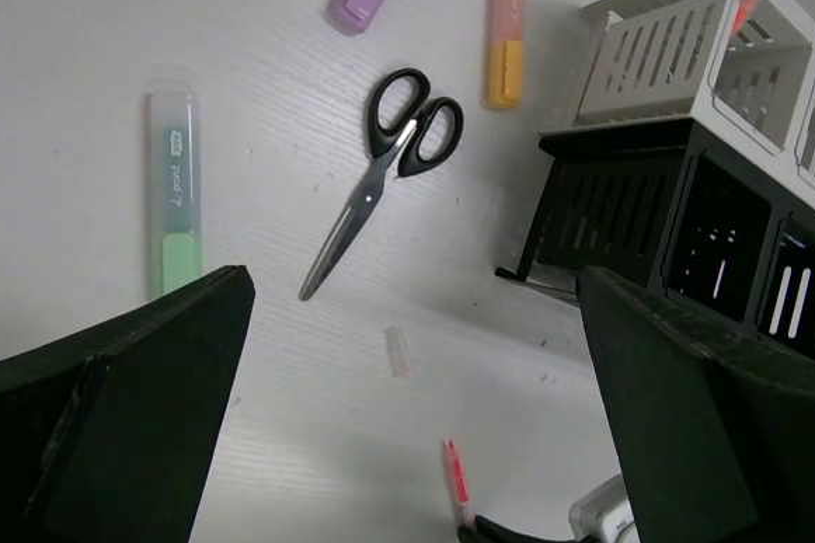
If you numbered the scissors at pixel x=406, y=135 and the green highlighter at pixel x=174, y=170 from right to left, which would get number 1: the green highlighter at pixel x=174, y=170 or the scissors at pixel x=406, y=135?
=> the scissors
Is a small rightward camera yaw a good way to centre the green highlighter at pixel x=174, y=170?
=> no
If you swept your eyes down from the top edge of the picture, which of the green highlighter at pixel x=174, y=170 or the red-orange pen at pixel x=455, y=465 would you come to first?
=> the green highlighter
